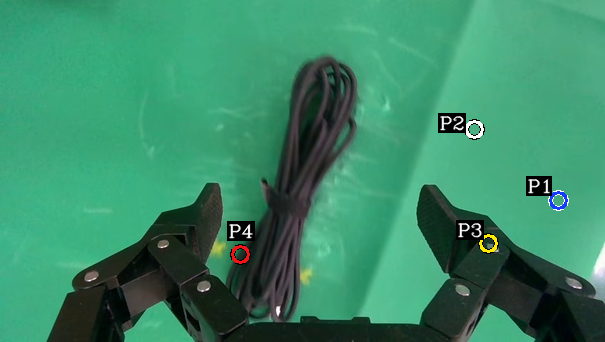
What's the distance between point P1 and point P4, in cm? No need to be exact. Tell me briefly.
The vector from point P1 to point P4 has a length of 22 cm.
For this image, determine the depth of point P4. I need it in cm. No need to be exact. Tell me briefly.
Point P4 appears at a camera distance of 21 cm.
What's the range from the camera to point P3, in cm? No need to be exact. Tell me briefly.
The distance from the camera to point P3 is 10 cm.
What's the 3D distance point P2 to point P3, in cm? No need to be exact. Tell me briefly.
The direct distance between point P2 and point P3 works out to 12 cm.
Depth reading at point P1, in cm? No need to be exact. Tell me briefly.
The z-distance from the camera to point P1 is 21 cm.
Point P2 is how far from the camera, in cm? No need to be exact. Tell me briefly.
In camera coordinates, point P2 has a depth of 20 cm.
